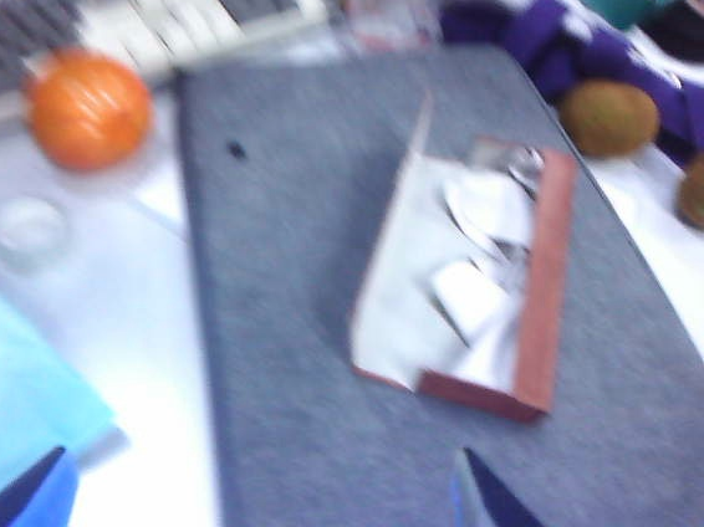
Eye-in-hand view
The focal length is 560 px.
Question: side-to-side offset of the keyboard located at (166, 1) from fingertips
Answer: left 11.4cm

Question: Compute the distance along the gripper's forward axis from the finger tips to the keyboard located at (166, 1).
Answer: ~41.4cm

